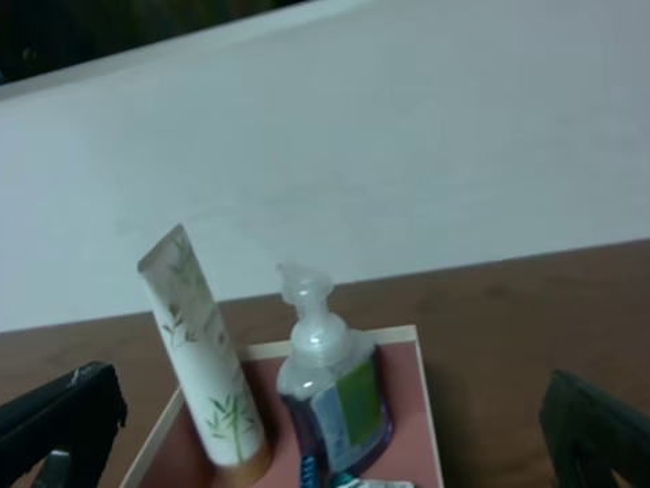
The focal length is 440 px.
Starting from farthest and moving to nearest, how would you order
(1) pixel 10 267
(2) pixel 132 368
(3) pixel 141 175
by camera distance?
(1) pixel 10 267 → (3) pixel 141 175 → (2) pixel 132 368

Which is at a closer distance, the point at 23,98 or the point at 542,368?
the point at 542,368

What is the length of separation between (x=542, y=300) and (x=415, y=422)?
0.758 ft

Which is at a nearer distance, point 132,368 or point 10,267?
point 132,368

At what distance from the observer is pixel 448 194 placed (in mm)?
575

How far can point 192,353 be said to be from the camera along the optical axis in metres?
0.298

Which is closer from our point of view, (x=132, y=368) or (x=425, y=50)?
(x=425, y=50)

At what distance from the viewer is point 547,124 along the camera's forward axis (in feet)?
1.733

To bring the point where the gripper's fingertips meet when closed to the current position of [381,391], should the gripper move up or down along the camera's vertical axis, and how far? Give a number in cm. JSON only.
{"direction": "down", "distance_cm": 8.2}

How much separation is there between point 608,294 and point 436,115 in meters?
0.282

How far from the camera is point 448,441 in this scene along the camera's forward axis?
352 mm

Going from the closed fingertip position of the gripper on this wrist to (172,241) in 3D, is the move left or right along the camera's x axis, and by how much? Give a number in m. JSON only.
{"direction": "left", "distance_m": 0.108}

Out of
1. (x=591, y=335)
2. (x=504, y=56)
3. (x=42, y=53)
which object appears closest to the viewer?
(x=591, y=335)

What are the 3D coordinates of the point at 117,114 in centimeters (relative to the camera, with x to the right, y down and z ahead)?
(-27.6, -17.2, 58.0)

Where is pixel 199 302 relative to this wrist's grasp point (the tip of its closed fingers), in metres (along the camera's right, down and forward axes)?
(-0.090, 0.008, 0.222)

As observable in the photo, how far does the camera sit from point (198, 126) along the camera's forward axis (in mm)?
575

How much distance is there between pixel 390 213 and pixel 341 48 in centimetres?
21.6

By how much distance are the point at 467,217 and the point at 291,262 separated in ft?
0.829

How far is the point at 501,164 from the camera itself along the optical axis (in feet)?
1.815

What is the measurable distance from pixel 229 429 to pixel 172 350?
7.9 cm

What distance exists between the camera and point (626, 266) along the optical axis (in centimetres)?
52.6

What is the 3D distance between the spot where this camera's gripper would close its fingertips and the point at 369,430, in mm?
267

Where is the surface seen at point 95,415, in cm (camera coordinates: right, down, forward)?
(-4.6, 3.4, 8.7)

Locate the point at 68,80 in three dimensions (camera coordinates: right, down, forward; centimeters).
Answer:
(-34.3, -21.8, 58.2)

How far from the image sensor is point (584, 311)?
1.525ft

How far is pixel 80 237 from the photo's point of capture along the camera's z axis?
0.665m

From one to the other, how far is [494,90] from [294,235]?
0.316 metres
